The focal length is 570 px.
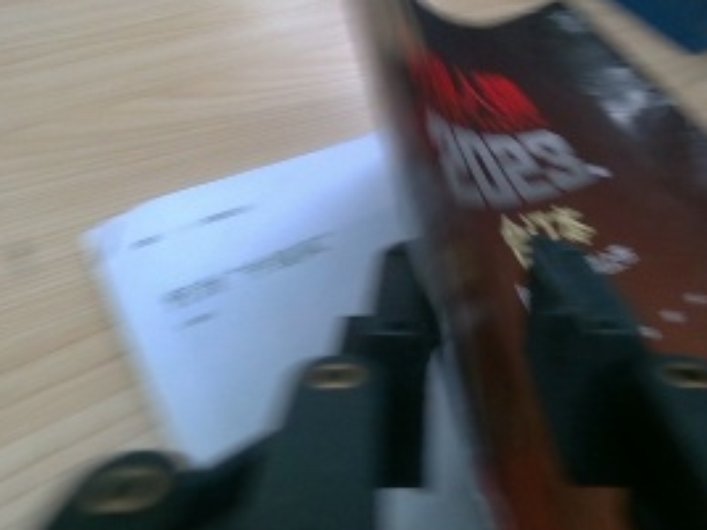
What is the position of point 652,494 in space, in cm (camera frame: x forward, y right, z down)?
(6.4, 3.5, 2.7)

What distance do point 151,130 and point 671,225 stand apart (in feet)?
0.660

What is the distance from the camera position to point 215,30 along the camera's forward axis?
28.2 centimetres

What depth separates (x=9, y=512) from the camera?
15.3cm

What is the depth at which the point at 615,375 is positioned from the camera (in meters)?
0.075

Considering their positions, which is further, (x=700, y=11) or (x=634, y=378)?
(x=700, y=11)

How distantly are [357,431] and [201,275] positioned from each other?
142mm

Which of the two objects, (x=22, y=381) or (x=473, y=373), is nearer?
(x=473, y=373)

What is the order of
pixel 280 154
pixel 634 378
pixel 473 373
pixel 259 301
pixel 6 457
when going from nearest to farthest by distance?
1. pixel 634 378
2. pixel 473 373
3. pixel 6 457
4. pixel 259 301
5. pixel 280 154

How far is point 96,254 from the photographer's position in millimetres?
200

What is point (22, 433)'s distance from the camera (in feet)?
0.541

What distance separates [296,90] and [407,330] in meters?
0.198

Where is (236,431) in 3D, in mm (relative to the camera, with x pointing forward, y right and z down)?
(165, -32, 46)

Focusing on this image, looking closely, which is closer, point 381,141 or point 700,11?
point 381,141

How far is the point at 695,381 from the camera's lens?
0.067 meters

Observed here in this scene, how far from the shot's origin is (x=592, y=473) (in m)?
0.078

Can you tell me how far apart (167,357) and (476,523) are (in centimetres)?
10.0

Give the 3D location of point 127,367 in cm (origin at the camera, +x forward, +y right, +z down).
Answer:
(17.6, -6.5, 3.0)

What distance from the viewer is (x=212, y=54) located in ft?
0.886

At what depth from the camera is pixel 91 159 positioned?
22.8 centimetres

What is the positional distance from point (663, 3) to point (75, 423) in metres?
0.324

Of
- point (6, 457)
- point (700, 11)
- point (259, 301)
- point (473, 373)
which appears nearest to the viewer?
point (473, 373)

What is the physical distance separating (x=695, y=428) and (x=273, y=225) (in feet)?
0.550
